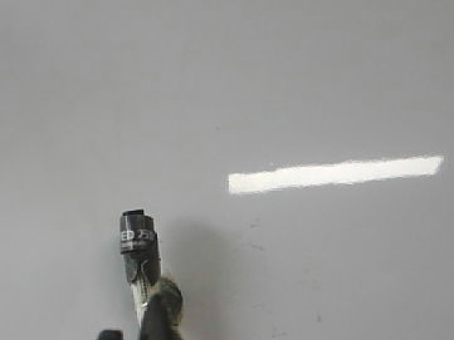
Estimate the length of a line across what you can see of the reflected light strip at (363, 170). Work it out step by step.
True size ≈ 12.2 cm
Edges: (227, 184), (440, 163)
Apparent size = √((440 - 227)² + (184 - 163)²) = 214 px
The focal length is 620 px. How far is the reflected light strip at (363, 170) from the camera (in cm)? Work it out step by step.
Distance = focal length · true size / apparent size = 620 · 12.2 / 214 = 35.3 cm
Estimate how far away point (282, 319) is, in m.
0.368
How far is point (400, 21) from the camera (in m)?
0.361
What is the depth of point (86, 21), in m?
0.384
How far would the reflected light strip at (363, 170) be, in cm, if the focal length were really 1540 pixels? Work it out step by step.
Distance = focal length · true size / apparent size = 1540 · 12.2 / 214 = 87.8 cm
